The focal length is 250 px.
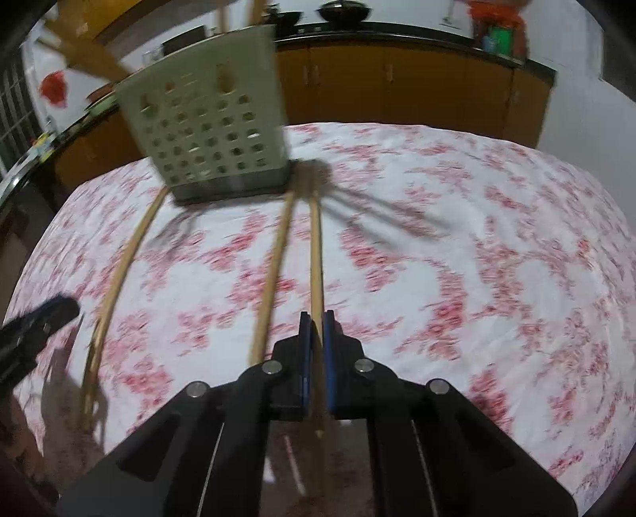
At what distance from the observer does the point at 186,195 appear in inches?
8.42

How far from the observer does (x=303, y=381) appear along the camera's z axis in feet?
0.23

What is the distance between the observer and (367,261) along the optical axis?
15.6 cm

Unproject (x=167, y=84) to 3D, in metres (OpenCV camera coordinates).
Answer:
(-0.108, -0.127, 0.119)

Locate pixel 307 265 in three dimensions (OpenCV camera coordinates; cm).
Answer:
(-0.6, 0.4, 15.9)

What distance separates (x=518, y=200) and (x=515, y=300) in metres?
0.13

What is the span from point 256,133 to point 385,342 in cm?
17.0

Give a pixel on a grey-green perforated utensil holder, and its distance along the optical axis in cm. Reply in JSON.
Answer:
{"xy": [210, 131], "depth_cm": 16.1}

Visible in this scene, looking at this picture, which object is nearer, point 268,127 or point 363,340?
point 363,340

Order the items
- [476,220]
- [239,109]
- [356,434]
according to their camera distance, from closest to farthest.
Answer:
[356,434] → [239,109] → [476,220]

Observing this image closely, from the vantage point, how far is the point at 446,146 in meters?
0.25

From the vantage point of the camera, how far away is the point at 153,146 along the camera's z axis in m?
0.16

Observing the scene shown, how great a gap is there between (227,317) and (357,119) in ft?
4.50

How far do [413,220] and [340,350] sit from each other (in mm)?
128

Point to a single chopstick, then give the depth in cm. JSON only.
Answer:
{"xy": [315, 254], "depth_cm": 16.3}

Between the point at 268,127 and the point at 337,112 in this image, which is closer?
the point at 268,127

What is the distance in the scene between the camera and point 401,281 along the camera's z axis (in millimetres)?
144

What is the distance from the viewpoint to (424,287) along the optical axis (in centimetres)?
13.9

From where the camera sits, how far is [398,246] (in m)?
0.16
